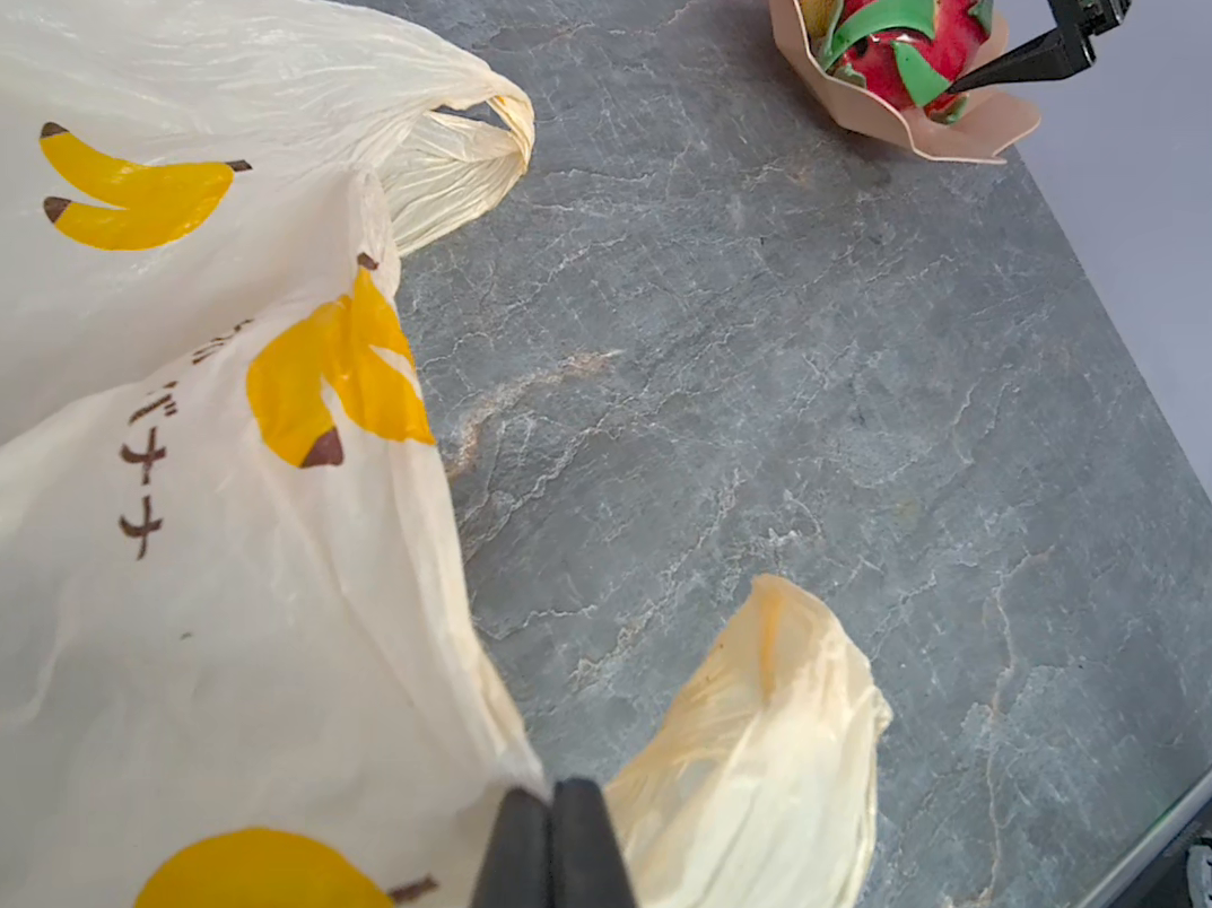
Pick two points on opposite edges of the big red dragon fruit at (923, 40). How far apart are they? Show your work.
True size: about 11.1 cm
Opposite edges: (821, 65), (991, 24)
Size in the image = sqrt((991 - 821)^2 + (65 - 24)^2) = 175 px
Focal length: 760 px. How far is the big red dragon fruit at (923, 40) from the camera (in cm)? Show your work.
Distance from the camera = focal length * true size / size in the image = 760 * 11.1 / 175 = 48.2 cm
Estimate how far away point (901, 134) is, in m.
0.507
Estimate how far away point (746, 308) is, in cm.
43.5
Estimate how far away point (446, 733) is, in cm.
9.7
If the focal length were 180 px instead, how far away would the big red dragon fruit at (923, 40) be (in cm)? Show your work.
Distance from the camera = focal length * true size / size in the image = 180 * 11.1 / 175 = 11.4 cm
